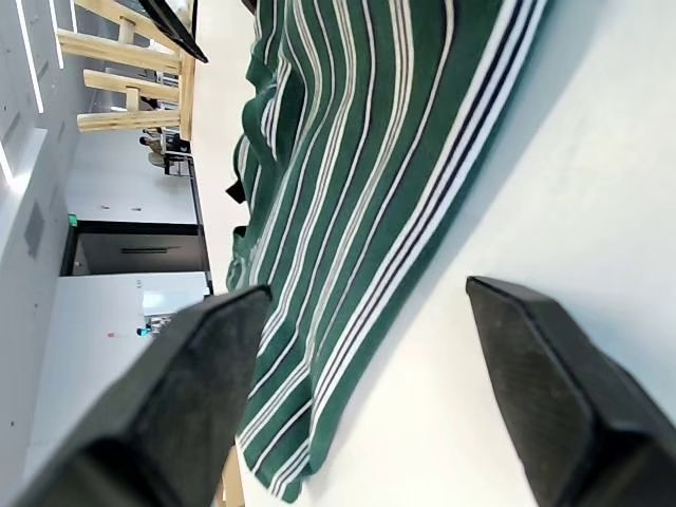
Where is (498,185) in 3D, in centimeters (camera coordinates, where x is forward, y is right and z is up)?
(9.0, 4.1, 2.4)

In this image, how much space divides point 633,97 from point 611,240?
1.18 inches

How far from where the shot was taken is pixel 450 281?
0.102 metres

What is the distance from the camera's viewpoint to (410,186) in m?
0.110

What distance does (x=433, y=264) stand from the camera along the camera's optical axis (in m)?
0.107

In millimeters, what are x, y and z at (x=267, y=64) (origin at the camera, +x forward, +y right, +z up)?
(246, -64, 157)

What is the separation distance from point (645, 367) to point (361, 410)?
4.17 inches

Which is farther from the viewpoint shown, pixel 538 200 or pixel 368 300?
pixel 368 300

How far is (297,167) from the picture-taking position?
0.195 metres

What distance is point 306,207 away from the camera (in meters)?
0.184

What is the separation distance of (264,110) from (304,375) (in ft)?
0.613

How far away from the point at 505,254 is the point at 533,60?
50 millimetres

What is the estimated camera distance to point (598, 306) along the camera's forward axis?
2.80 inches

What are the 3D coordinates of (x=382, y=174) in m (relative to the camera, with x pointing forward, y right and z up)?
(0.121, 0.012, 0.036)

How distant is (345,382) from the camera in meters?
0.149

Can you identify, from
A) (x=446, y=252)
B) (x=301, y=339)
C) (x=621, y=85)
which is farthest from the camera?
(x=301, y=339)

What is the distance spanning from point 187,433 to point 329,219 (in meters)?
0.116

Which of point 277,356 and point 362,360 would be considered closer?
point 362,360

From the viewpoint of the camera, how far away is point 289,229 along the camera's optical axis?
0.208 meters

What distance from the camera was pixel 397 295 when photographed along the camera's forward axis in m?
0.119

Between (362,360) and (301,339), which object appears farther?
(301,339)

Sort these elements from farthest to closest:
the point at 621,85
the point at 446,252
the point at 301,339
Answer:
1. the point at 301,339
2. the point at 446,252
3. the point at 621,85
